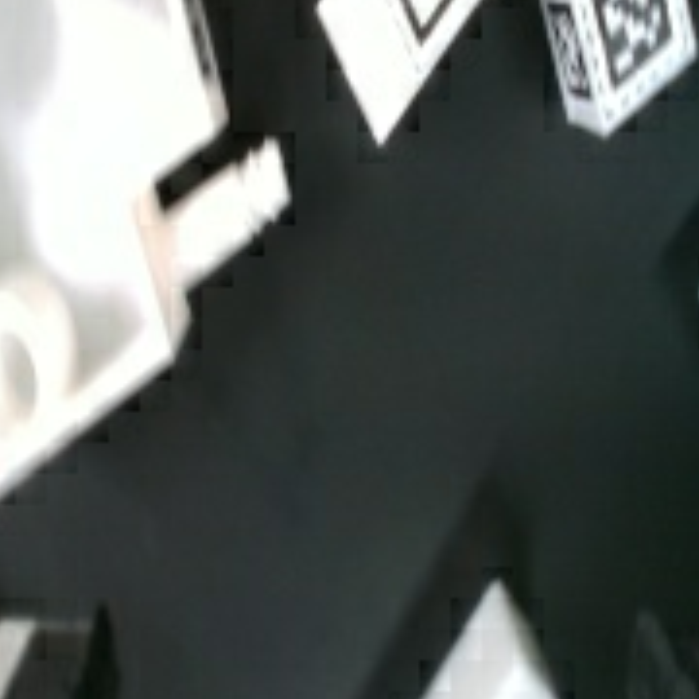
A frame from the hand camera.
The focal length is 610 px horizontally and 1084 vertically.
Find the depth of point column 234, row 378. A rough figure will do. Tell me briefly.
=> 23 centimetres, roughly.
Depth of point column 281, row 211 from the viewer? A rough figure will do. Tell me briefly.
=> Around 22 centimetres.
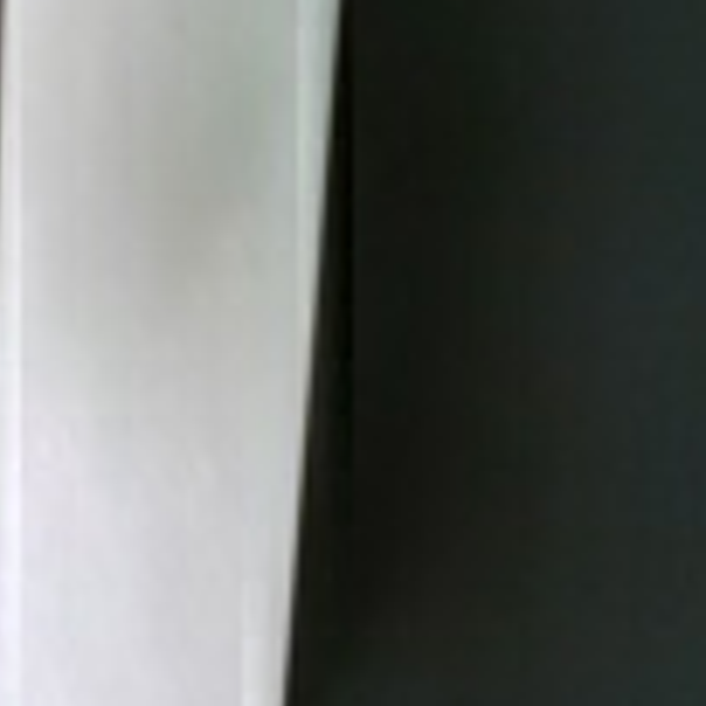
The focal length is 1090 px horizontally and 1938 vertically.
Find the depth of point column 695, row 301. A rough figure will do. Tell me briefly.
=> 14 centimetres, roughly.
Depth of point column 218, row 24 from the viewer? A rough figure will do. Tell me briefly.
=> Around 10 centimetres.
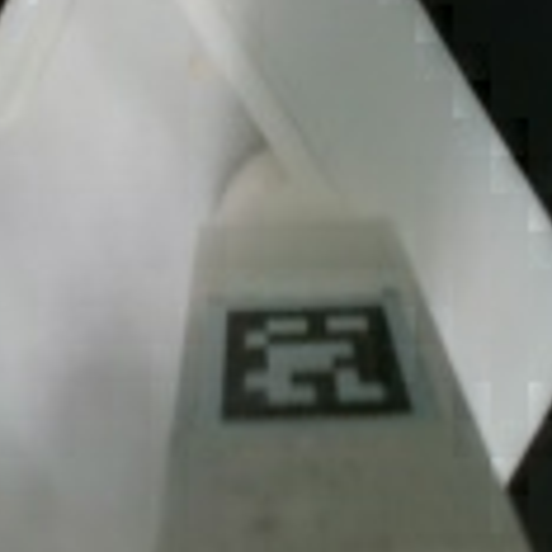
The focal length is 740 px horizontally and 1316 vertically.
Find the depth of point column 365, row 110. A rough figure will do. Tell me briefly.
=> 12 centimetres, roughly.
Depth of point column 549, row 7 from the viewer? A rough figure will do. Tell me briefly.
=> Around 15 centimetres.
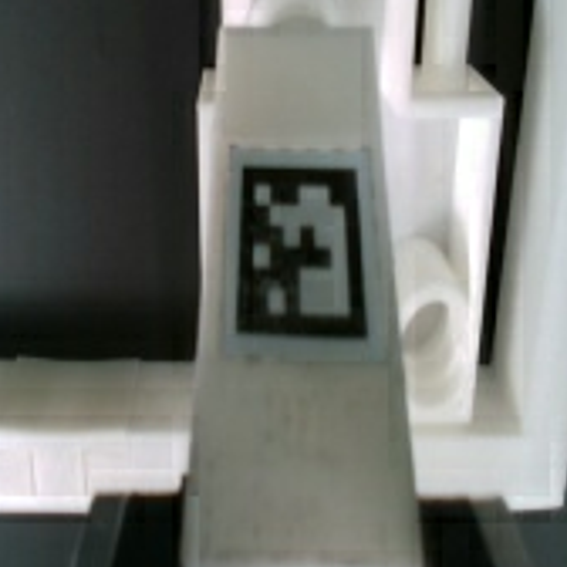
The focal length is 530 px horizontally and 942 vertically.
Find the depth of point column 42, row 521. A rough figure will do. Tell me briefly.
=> 24 centimetres, roughly.
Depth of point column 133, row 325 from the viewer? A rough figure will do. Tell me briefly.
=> Around 22 centimetres.
